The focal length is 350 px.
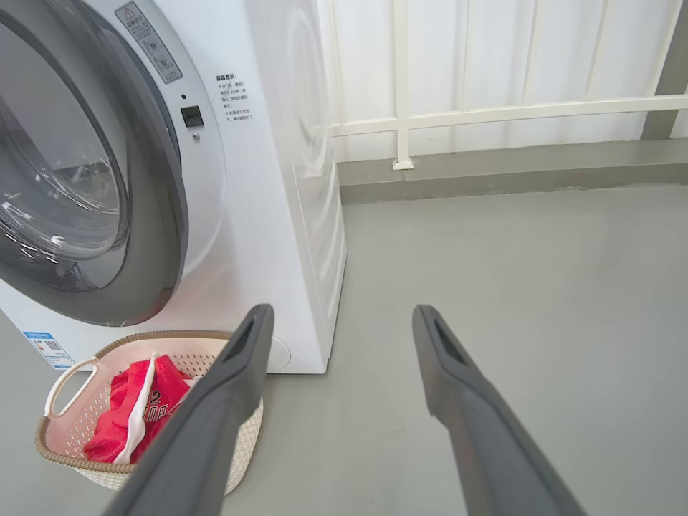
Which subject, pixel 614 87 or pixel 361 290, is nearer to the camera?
pixel 361 290

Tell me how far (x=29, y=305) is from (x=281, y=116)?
58.8cm

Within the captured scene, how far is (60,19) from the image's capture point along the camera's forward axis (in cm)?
32.2

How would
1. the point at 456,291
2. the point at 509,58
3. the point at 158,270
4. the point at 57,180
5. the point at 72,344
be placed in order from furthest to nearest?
the point at 509,58
the point at 456,291
the point at 72,344
the point at 57,180
the point at 158,270

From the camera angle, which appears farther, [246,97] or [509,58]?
[509,58]

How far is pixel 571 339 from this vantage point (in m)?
0.688

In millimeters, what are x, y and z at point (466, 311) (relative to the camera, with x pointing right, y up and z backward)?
(268, -119, -785)

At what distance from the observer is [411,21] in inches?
48.76

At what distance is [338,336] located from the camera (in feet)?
2.481

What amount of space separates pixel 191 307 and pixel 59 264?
19.9 cm

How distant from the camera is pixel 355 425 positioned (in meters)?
0.576

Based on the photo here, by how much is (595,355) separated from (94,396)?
89.1 cm

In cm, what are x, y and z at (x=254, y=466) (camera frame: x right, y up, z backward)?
(-14.5, -33.2, -52.9)

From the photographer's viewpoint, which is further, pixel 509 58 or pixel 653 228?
pixel 509 58

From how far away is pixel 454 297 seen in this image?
2.714ft

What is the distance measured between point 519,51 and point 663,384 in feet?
3.701

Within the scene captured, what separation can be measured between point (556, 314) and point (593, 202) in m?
0.592

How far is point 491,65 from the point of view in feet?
4.200

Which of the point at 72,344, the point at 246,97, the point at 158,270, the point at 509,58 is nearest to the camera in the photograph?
the point at 246,97

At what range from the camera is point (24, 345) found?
0.837m

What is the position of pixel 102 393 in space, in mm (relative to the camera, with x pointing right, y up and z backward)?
(-417, -232, -565)

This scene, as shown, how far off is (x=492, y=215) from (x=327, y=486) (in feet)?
3.102

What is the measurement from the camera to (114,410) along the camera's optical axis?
0.492 metres
